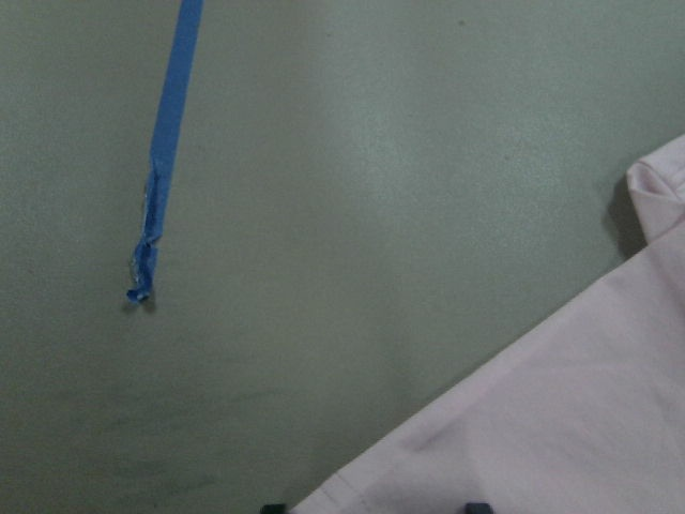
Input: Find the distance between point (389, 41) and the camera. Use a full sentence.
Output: The z-distance from the camera to point (389, 41) is 8.7 inches.
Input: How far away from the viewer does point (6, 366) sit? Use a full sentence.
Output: In camera coordinates, point (6, 366) has a depth of 6.4 inches.
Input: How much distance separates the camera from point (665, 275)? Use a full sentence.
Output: Along the camera's viewing axis, point (665, 275) is 7.4 inches out.
